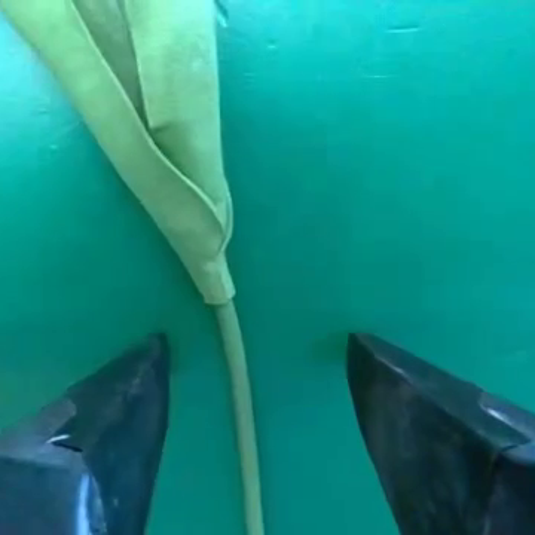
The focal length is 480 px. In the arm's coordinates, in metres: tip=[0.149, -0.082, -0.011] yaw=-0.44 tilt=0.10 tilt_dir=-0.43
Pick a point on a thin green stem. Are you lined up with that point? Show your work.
Thin green stem: pixel (238, 409)
Going straight down, the gripper lands at: (257, 355)
Offset right in the image ≈ -0.004 m
Offset up in the image ≈ -0.012 m
Image right, in the arm's axes = (cos(yaw), sin(yaw)) = (cos(-0.44), sin(-0.44)) = (0.905, -0.426)
Image up, in the arm's axes = (-sin(yaw), cos(yaw)) = (0.426, 0.905)
Move = offset right × image right + offset up × image up = -0.004 × (0.905, -0.426) + (-0.012) × (0.426, 0.905) = (-0.009, -0.009) m
New position = tip + move = (0.149, -0.082) + (-0.009, -0.009) = (0.140, -0.091) m
Distance to move = √((-0.009)² + (-0.009)²) = 0.013 m
Lined up (within 0.02 m)? 0.013 < 0.02, so yes
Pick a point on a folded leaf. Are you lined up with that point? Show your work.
Folded leaf: pixel (164, 134)
Going straight down, the gripper lands at: (257, 355)
Offset right in the image ≈ -0.019 m
Offset up in the image ≈ 0.049 m
Image right, in the arm's axes = (cos(yaw), sin(yaw)) = (cos(-0.44), sin(-0.44)) = (0.905, -0.426)
Image up, in the arm's axes = (-sin(yaw), cos(yaw)) = (0.426, 0.905)
Move = offset right × image right + offset up × image up = -0.019 × (0.905, -0.426) + 0.049 × (0.426, 0.905) = (0.004, 0.052) m
New position = tip + move = (0.149, -0.082) + (0.004, 0.052) = (0.153, -0.030) m
Distance to move = √(0.004² + 0.052²) = 0.052 m
Lined up (within 0.02 m)? 0.052 ≥ 0.02, so no
